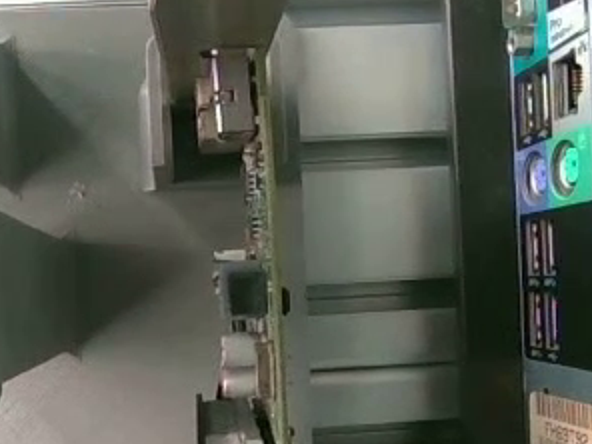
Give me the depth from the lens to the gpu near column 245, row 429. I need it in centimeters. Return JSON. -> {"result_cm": 14.1}
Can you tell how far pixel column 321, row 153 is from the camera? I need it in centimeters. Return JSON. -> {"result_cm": 22.5}
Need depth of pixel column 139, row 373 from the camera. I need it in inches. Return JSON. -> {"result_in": 8.1}
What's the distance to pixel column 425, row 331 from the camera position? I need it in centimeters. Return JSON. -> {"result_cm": 22.4}
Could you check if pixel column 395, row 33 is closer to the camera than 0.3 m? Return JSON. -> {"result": true}
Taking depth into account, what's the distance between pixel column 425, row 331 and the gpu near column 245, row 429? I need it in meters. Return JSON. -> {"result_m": 0.095}
